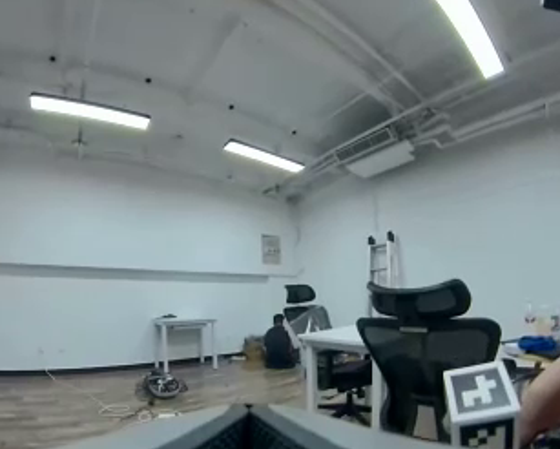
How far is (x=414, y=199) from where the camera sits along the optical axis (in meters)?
3.874

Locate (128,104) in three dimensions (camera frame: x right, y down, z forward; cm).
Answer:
(-176.4, -149.2, 297.9)

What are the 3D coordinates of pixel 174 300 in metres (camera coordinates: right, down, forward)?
(-1.594, 1.120, 3.856)

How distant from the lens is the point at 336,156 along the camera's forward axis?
4.012m

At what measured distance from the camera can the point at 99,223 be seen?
3385 mm

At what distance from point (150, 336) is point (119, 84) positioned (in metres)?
3.302

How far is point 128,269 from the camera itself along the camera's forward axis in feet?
11.616

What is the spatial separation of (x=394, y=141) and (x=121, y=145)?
3.673 meters

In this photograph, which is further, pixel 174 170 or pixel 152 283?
pixel 174 170

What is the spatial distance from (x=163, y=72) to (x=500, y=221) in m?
4.214

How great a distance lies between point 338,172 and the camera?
16.529 feet

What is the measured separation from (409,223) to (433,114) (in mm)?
1516

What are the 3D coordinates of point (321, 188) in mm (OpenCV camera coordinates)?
(797, -683, 5312)

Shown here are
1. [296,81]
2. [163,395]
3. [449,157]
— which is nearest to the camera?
[163,395]

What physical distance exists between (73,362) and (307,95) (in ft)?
15.052

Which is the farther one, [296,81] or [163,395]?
[296,81]

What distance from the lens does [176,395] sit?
7.668ft

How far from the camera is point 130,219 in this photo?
3682mm

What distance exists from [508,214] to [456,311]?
3.076 m

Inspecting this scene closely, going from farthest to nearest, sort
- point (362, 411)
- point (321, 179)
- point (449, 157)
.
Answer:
point (321, 179) → point (449, 157) → point (362, 411)

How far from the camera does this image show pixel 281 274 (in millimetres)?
5227

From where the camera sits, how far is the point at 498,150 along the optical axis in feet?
10.068

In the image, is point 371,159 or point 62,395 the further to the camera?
point 371,159
